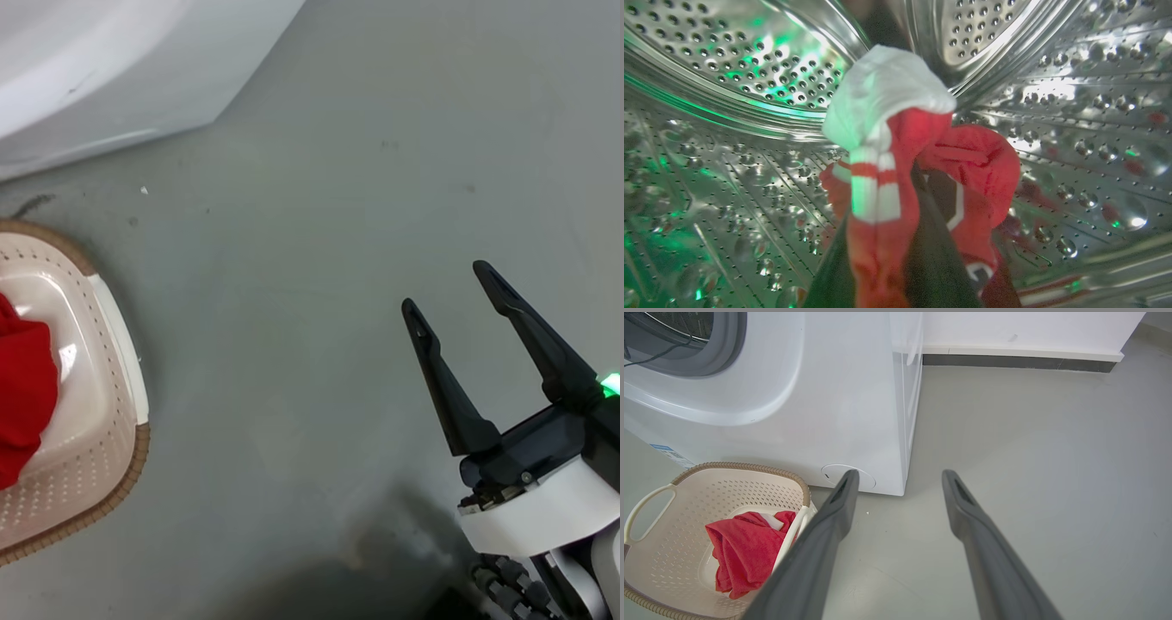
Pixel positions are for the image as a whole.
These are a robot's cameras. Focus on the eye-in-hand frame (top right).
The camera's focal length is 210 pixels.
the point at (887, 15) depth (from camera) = 23.7 centimeters
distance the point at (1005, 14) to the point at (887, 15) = 14.4 centimeters
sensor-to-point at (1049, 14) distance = 24.5 centimeters
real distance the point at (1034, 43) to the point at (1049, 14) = 3.5 centimeters
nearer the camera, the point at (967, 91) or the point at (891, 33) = The point at (891, 33)
